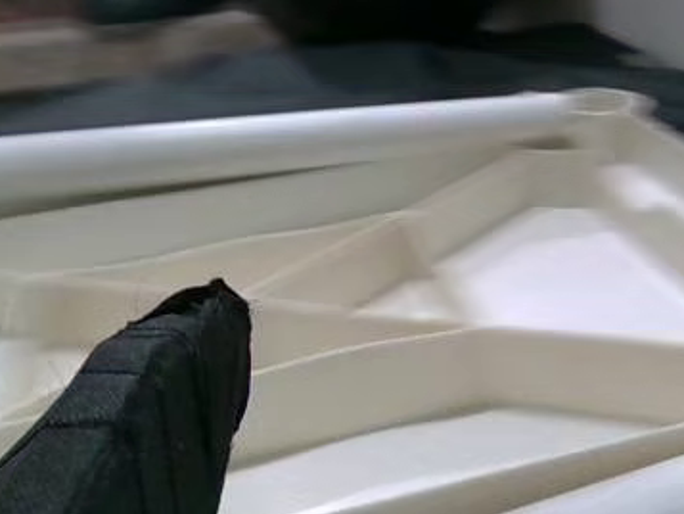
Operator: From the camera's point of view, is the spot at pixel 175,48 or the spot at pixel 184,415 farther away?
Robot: the spot at pixel 175,48
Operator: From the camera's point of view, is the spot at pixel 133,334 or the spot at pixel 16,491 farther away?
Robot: the spot at pixel 133,334
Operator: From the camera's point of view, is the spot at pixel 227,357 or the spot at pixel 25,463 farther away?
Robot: the spot at pixel 227,357
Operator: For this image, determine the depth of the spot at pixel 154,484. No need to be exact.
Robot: 3 in
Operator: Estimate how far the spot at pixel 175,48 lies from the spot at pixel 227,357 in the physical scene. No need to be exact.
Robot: 31 in
